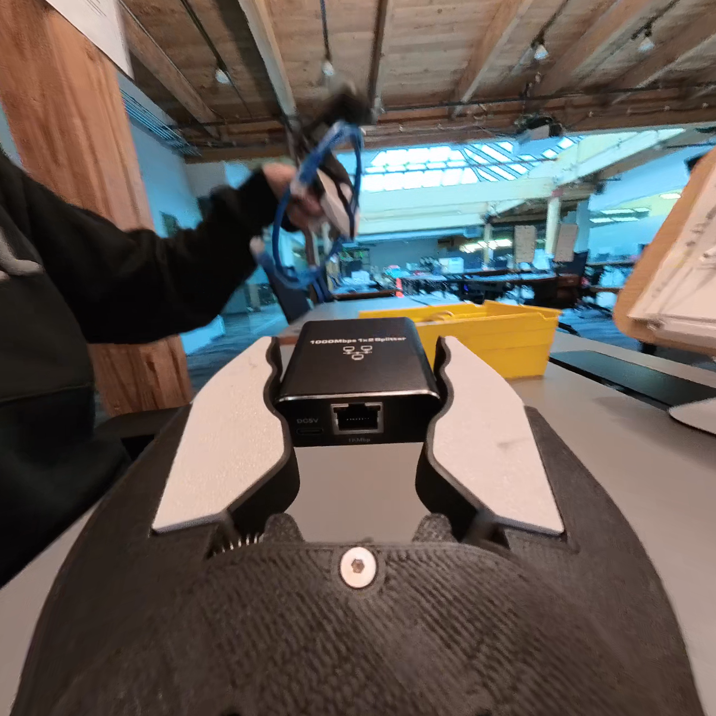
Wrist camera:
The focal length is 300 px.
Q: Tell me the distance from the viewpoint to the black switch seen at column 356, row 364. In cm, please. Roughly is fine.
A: 11 cm, roughly.
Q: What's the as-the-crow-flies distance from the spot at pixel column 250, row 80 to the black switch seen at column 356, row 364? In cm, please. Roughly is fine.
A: Estimated: 536 cm.
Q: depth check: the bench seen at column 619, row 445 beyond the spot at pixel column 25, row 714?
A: yes
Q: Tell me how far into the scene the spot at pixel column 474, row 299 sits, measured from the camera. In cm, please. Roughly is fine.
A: It's roughly 475 cm from the lens.
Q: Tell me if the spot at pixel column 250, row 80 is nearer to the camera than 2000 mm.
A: no
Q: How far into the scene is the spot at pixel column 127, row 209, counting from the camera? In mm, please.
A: Approximately 778 mm.
